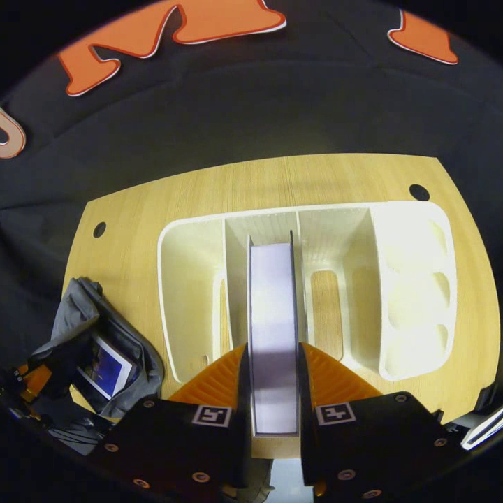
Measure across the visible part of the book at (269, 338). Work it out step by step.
Real span ≈ 3.3 cm
Opposite edges: (247, 338), (297, 338)
Span in pixels = 297 − 247 = 50 px
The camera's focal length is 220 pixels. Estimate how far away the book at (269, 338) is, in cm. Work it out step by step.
Depth = focal length × real span ÷ span in pixels = 220 × 3.3 ÷ 50 = 14.5 cm
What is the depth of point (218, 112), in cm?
32.1
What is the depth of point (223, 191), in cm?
49.4
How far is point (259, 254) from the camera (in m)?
0.169
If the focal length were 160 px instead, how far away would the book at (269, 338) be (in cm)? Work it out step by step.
Depth = focal length × real span ÷ span in pixels = 160 × 3.3 ÷ 50 = 10.6 cm
